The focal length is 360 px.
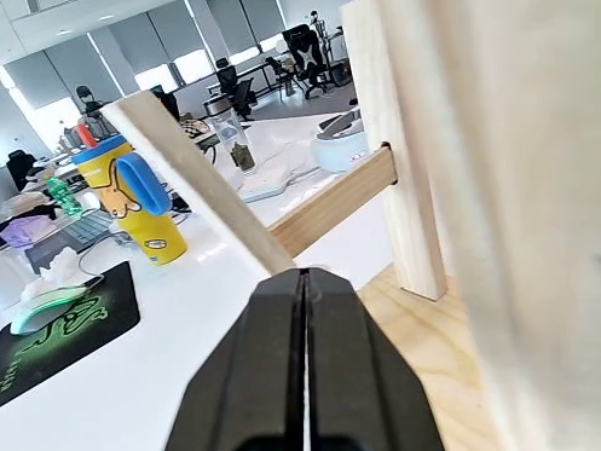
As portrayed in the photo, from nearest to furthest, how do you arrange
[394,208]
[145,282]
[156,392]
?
[394,208]
[156,392]
[145,282]

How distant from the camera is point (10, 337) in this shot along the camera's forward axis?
597mm

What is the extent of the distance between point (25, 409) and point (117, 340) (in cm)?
11.6

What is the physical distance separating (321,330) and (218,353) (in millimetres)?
20

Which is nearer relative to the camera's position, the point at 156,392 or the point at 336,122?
the point at 156,392

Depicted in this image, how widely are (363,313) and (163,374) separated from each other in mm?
360

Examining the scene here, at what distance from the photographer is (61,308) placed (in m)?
0.611

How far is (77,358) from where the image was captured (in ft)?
1.507

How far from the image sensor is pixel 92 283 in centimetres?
67.1

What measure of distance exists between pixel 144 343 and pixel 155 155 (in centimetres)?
36.4

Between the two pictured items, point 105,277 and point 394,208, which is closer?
point 394,208

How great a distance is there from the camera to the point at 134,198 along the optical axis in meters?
0.584

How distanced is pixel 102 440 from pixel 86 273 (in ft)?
1.610

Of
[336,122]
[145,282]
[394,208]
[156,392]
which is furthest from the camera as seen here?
[336,122]

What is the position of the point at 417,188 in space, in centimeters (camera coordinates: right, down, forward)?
(7.1, -2.2, 22.4)

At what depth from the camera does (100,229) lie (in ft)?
3.256

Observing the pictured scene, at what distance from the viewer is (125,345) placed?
17.58 inches

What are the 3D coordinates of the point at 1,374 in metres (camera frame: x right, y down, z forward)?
(-0.420, 0.209, 0.499)

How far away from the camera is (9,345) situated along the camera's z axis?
22.47 inches

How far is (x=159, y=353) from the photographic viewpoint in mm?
403

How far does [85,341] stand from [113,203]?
0.214 metres

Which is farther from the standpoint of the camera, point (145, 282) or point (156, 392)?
point (145, 282)

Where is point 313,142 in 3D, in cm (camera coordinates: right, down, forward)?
(2.4, -15.0, 68.0)
